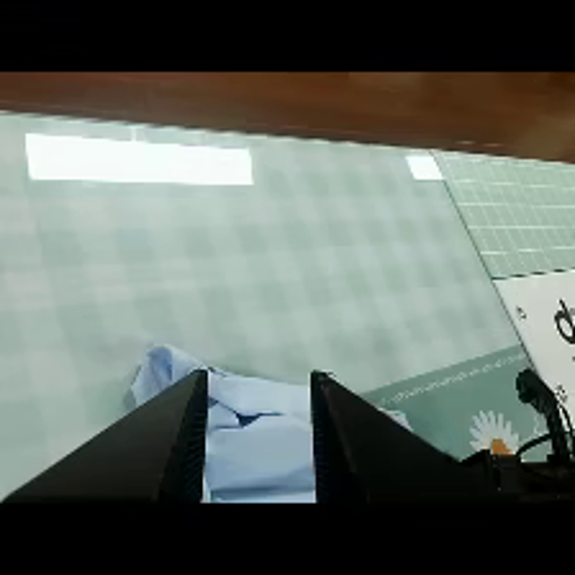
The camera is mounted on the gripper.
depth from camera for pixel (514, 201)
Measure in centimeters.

119.5 centimeters.

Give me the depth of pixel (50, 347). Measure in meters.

0.542 meters.

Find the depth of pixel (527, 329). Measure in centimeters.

101.8 centimeters.

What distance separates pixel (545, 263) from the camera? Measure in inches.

45.6 inches.

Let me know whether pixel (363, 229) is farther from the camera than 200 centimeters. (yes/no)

No.

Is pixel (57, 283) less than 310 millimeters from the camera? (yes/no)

No.

